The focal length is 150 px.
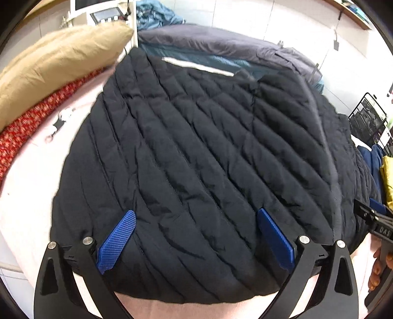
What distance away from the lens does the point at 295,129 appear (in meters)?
0.11

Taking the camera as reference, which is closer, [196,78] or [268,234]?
[268,234]

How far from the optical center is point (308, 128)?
98 millimetres

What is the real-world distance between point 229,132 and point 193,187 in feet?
0.19

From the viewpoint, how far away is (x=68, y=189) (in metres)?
0.10

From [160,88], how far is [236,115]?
90 millimetres

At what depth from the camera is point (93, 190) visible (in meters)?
0.11

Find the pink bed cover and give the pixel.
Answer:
(32, 196)

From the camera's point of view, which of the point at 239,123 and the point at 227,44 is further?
the point at 227,44

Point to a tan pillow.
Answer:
(57, 61)

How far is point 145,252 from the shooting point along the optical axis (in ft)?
0.29

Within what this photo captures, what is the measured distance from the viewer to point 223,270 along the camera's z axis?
0.275ft

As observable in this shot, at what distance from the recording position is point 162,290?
7.4 centimetres

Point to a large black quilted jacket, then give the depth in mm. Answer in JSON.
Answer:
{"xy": [202, 157], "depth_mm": 122}

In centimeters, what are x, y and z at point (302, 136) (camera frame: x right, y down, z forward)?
(9.3, -2.5, 10.1)

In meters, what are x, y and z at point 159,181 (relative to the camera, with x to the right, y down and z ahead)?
(-0.026, 0.013, 0.115)

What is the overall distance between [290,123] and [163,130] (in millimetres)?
117

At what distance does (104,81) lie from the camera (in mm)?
312

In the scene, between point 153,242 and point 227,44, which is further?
point 227,44

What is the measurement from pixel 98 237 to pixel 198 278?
0.07m
